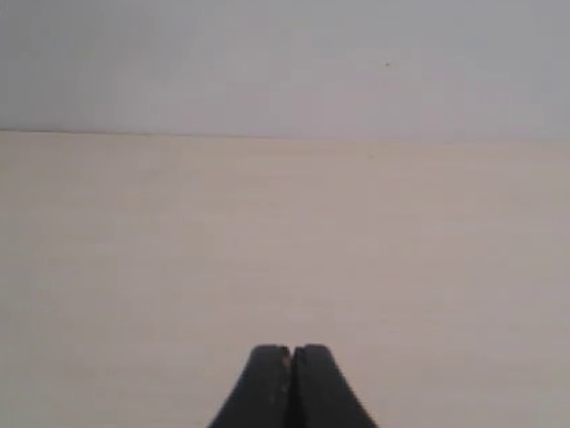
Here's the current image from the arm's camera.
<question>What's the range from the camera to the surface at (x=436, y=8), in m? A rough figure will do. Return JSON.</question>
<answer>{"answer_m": 0.60}</answer>
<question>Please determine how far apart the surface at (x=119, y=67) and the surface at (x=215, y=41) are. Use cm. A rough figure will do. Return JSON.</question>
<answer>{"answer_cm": 10}</answer>
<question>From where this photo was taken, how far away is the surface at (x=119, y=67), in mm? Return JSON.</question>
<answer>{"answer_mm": 654}</answer>
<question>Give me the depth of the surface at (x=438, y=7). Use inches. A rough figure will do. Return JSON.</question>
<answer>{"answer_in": 24}</answer>
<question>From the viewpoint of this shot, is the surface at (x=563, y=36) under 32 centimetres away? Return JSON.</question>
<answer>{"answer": false}</answer>
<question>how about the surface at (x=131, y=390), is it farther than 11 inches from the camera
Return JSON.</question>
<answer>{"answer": true}</answer>
